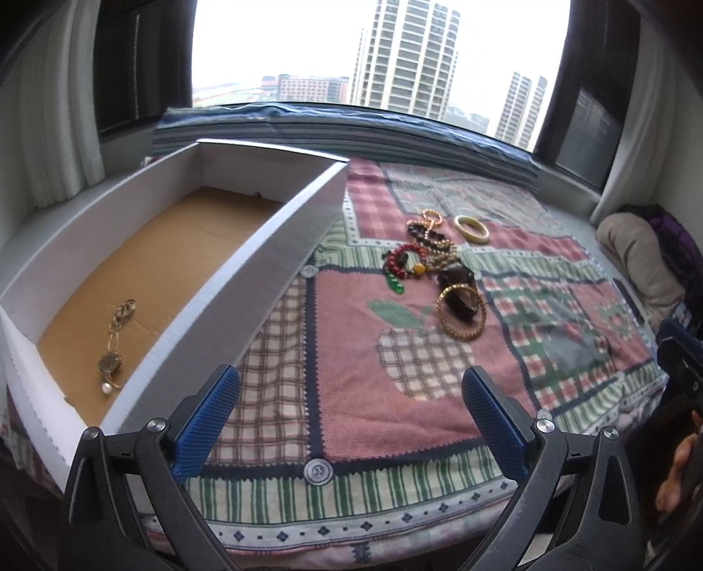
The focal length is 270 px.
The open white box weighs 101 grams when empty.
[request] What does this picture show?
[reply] A gripper is positioned over a patchwork quilt with a pile of bracelets and an open white box holding a piece of jewellery, in front of a window overlooking tall buildings.
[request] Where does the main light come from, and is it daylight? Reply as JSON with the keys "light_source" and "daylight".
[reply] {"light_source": "window", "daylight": true}
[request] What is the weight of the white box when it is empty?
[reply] The white box weighs 101 grams when empty.
[request] Which sits in front relative to the camera, the patchwork quilt at pixel (351, 387) or the spot at (187, 274)?
[reply] patchwork quilt at pixel (351, 387)
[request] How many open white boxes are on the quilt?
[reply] There is one open white box on the quilt.
